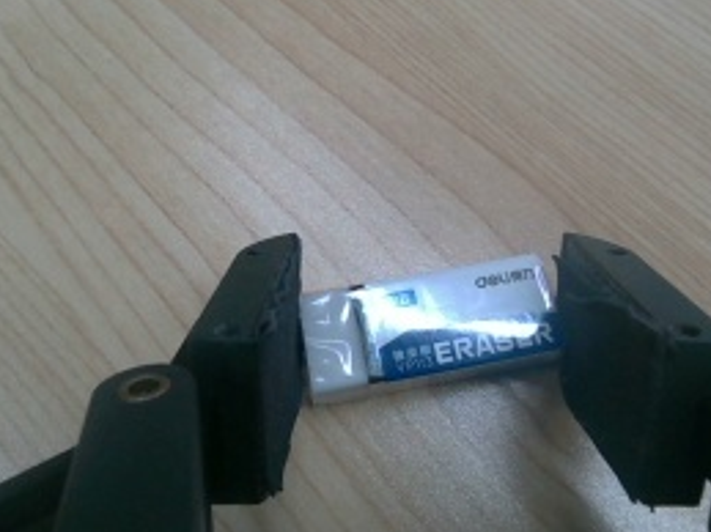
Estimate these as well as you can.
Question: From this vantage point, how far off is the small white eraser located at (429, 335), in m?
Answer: Approximately 0.085 m.

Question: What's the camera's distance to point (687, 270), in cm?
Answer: Approximately 11.4 cm.

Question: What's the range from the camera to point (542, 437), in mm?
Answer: Approximately 104 mm.

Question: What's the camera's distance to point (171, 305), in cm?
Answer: Approximately 11.6 cm.

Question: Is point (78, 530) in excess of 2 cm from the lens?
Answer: Yes.

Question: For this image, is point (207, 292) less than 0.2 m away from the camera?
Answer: Yes.

